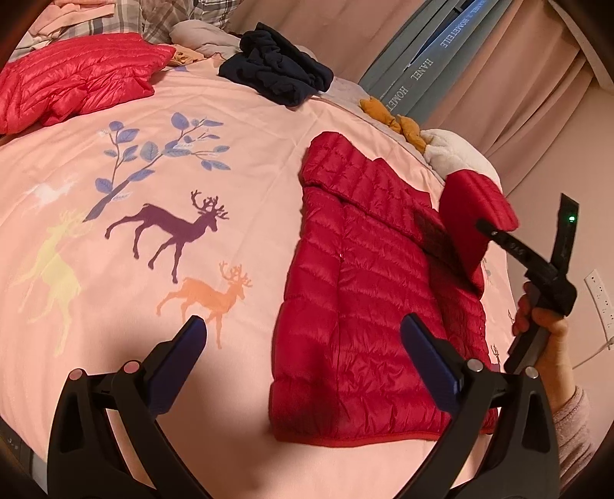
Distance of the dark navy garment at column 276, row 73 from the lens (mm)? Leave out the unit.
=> 502
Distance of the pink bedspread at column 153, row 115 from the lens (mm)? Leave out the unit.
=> 279
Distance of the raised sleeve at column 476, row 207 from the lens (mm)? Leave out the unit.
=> 274
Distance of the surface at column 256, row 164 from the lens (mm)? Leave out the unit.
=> 327
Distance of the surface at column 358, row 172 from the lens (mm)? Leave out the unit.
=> 384
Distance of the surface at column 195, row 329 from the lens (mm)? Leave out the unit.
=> 96
